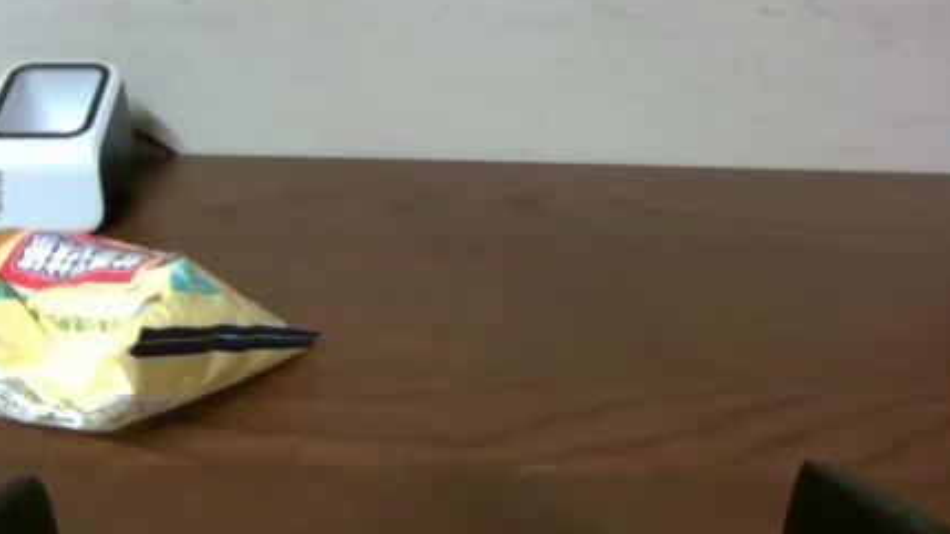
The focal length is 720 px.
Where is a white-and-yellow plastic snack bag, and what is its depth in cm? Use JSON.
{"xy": [76, 331], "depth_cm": 32.6}
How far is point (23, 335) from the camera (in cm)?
32.8
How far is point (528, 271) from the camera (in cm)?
46.4
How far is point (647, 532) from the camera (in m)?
0.292
